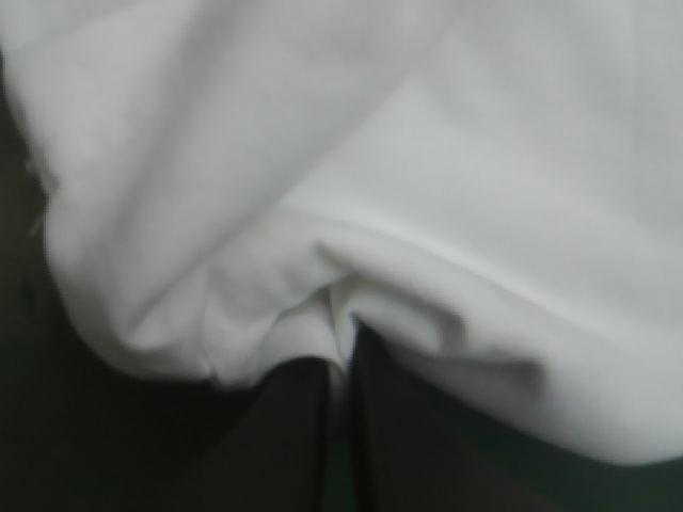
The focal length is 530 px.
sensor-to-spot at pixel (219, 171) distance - 3.9in
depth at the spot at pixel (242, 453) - 2.8in
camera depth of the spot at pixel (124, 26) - 4.2in
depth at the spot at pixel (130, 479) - 4.9in
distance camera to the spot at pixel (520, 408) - 4.8in
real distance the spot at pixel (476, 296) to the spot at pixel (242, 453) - 2.4in
